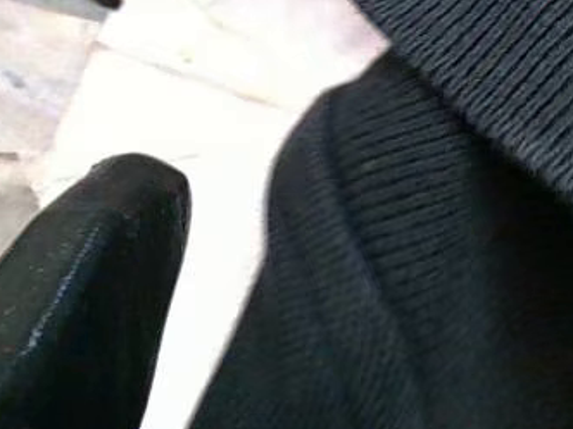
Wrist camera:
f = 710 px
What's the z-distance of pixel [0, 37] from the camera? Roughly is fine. 41 inches
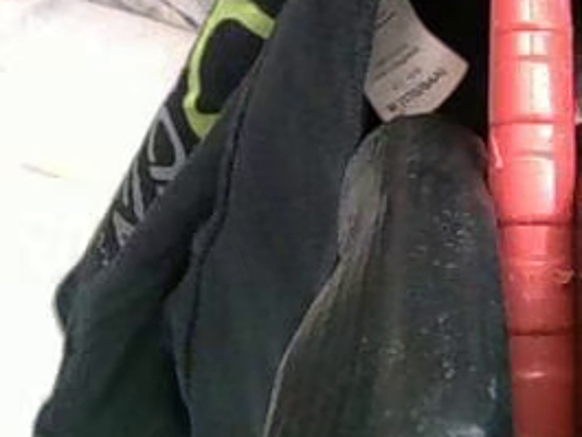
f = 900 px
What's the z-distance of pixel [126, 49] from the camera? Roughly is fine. 43 inches
